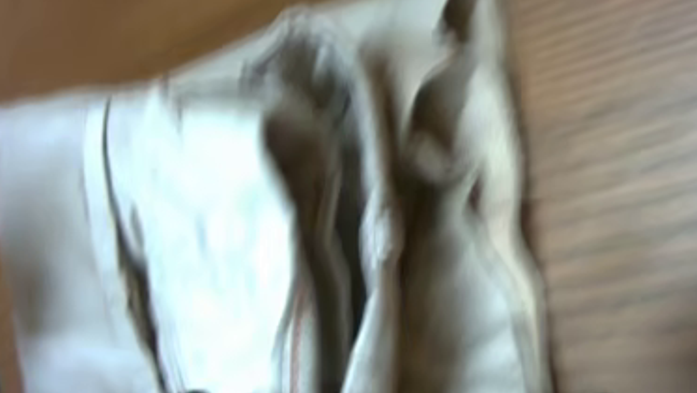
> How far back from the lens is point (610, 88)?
Approximately 19.4 cm
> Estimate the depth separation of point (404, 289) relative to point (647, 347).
Approximately 4.8 cm
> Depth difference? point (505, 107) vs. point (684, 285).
Approximately 3.6 cm
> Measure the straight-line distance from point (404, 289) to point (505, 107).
Approximately 7.8 cm
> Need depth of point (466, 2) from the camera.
Approximately 22.7 cm
